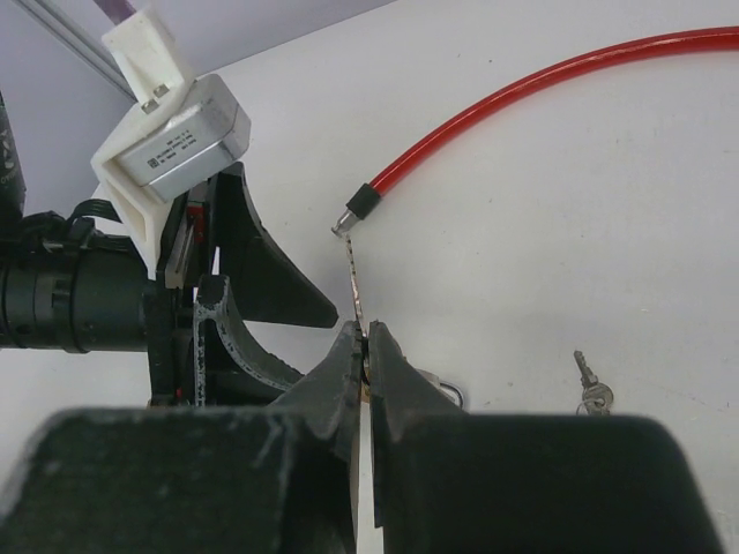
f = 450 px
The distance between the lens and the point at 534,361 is 252 mm.
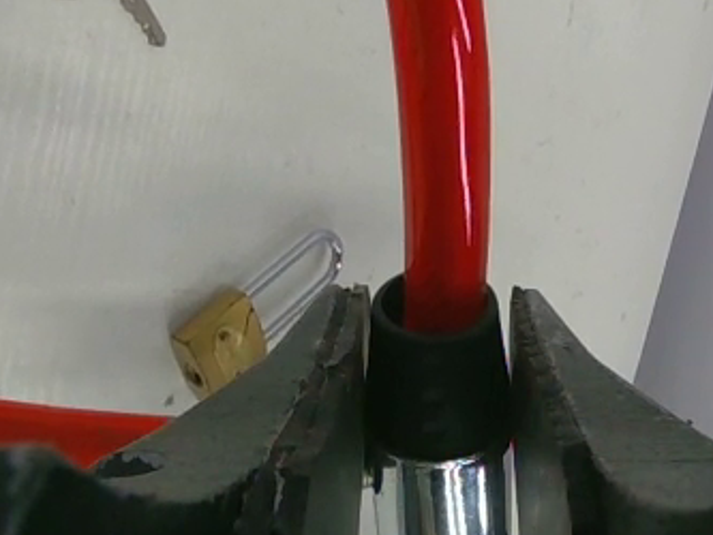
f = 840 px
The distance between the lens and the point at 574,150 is 464 mm.
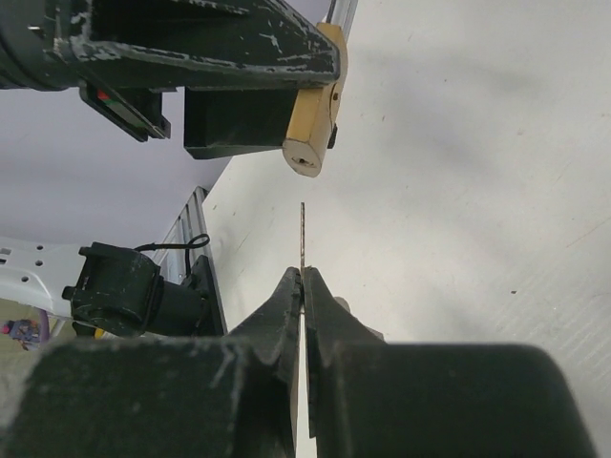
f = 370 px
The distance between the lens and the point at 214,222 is 556 mm.
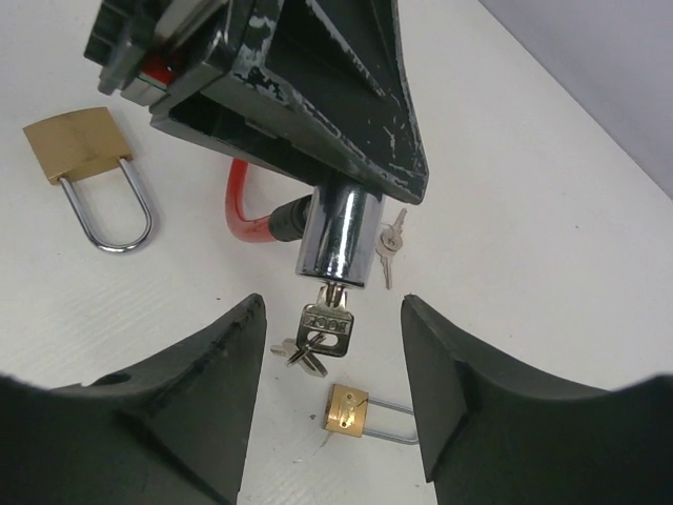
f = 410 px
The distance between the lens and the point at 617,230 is 423 mm.
